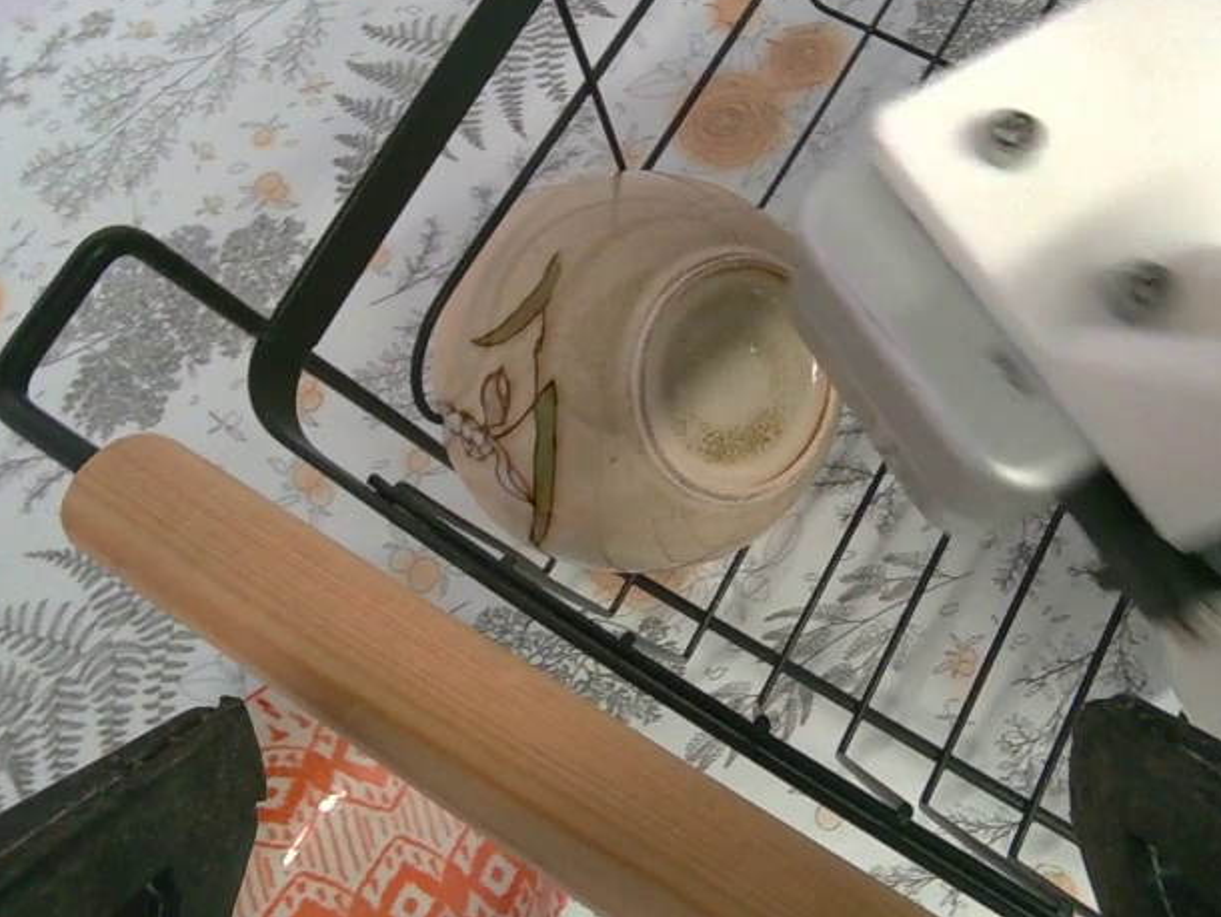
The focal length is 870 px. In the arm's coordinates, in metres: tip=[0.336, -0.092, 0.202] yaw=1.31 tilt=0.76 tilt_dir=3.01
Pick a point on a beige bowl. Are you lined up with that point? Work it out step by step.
Beige bowl: pixel (631, 399)
Where the gripper would land if lowered straight down: (658, 749)
Gap right in the image ≈ -0.016 m
Gap up in the image ≈ 0.071 m
Image right, in the arm's axes = (cos(yaw), sin(yaw)) = (cos(1.31), sin(1.31)) = (0.258, 0.966)
Image up, in the arm's axes = (-sin(yaw), cos(yaw)) = (-0.966, 0.258)
Move = gap right × image right + gap up × image up = -0.016 × (0.258, 0.966) + 0.071 × (-0.966, 0.258) = (-0.073, 0.003) m
Goal = tip + move = (0.336, -0.092) + (-0.073, 0.003) = (0.263, -0.089) m
Distance to move = √((-0.073)² + 0.003²) = 0.073 m
Lined up (within 0.02 m)? 0.073 ≥ 0.02, so no
